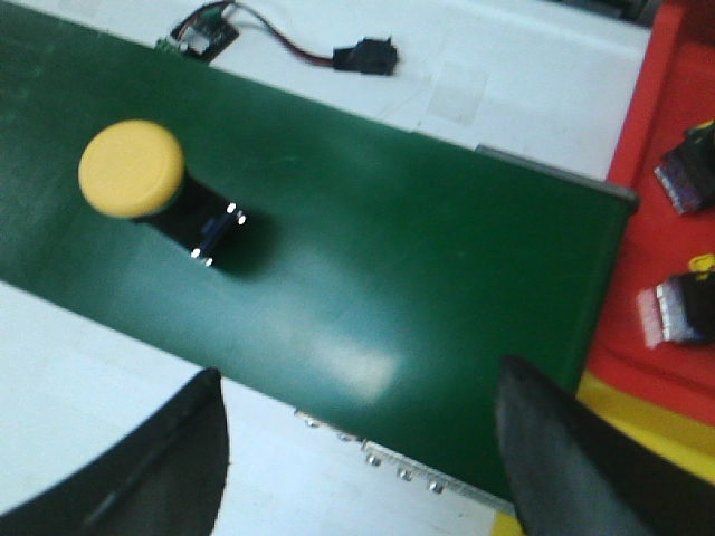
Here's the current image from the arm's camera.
(1) For this image, determine the depth of the point at (55,162). (Unit: centimetres) Roughly is fine.
Solution: Roughly 28 cm
(2) Straight-line distance, the point at (55,162) to the point at (251,221) (centimetres)? Roughly is fine.
Solution: Roughly 11 cm
(3) How far away does the point at (261,439) sit from the point where this was shot (centimetres)? Roughly is fine.
Solution: Roughly 31 cm
(4) Tell me the distance between the camera and the point at (225,254). (Unit: centimetres) Roughly is fine.
Solution: Roughly 26 cm
(5) Give me the range from the camera to the point at (114,47). (Unit: centimetres) Roughly is fine.
Solution: Roughly 30 cm
(6) If you measured straight from the point at (261,439) to the point at (167,267) with a ruler, what would you get (centimetres)? Roughly is fine.
Solution: Roughly 11 cm
